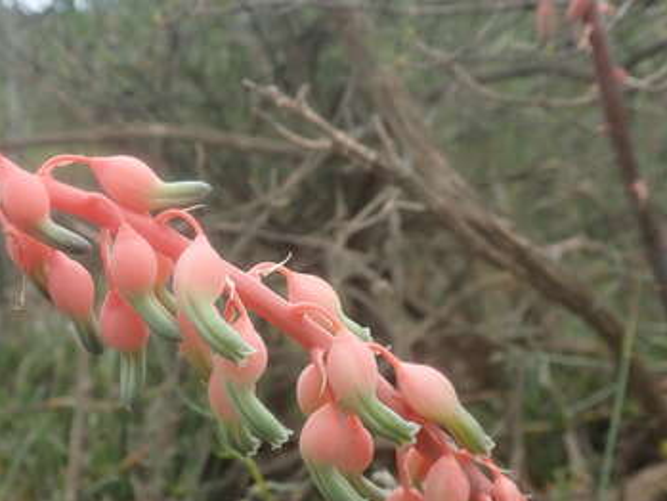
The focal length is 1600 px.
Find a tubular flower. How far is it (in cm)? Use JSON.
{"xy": [247, 385], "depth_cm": 20.1}
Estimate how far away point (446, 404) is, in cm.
20.2
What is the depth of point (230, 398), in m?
0.202
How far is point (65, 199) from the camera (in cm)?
20.5
